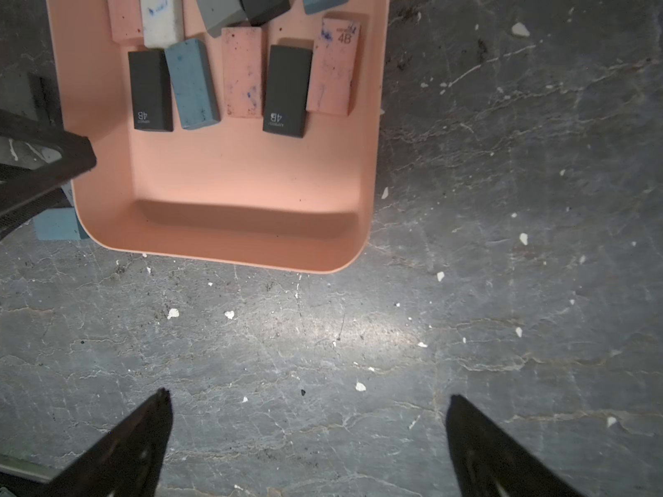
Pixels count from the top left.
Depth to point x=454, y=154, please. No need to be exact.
About 17 cm.

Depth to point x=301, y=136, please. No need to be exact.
About 17 cm.

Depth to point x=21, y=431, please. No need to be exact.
About 28 cm.

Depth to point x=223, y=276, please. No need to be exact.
About 21 cm.

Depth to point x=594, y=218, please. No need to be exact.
About 17 cm.

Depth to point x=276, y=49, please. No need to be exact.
About 16 cm.

